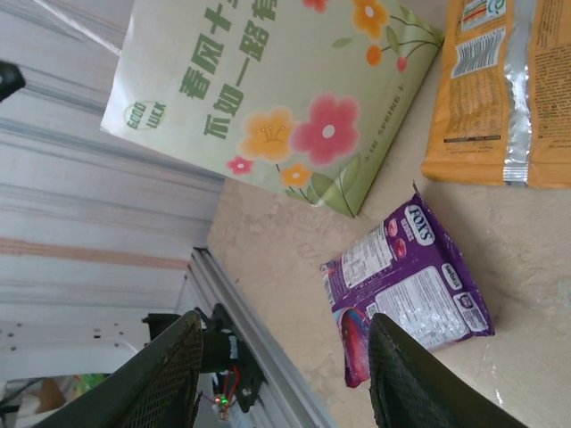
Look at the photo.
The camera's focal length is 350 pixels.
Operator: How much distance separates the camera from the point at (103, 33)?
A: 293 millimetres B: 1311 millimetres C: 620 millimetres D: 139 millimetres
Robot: C
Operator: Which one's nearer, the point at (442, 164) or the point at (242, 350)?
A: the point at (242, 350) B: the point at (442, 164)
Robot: B
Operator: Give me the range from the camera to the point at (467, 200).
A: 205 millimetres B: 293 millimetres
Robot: B
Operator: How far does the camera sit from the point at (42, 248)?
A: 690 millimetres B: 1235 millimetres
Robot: A
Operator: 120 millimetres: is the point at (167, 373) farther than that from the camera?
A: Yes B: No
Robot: B
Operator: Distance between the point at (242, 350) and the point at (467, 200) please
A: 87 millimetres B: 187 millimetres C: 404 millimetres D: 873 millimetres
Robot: C
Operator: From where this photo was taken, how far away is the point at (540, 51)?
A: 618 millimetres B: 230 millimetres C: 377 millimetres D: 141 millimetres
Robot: B
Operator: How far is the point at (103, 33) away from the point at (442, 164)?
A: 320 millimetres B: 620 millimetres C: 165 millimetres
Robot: B
